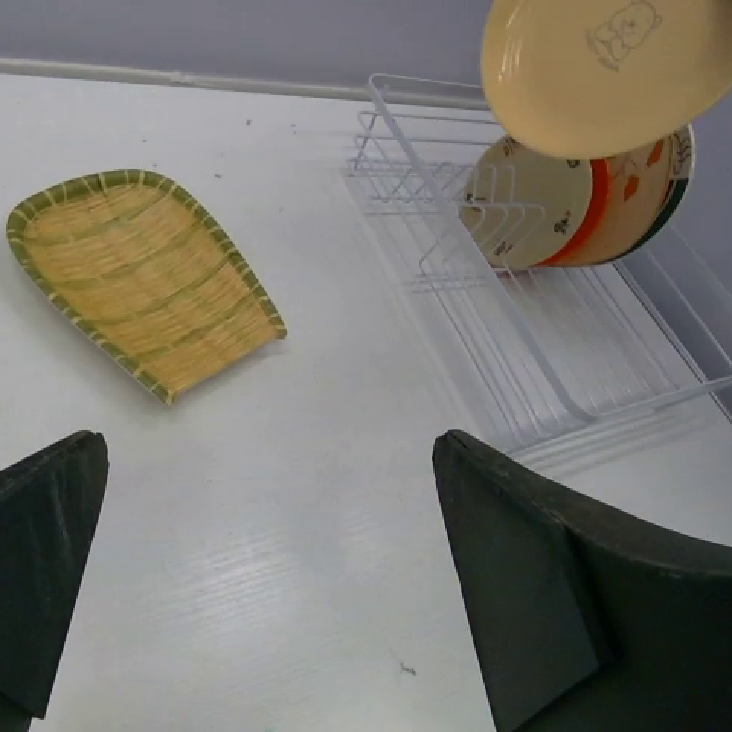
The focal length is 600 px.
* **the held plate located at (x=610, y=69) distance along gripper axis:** 365mm
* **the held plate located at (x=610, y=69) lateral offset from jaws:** 240mm right
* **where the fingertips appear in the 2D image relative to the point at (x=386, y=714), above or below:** above
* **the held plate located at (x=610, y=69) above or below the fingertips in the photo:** above
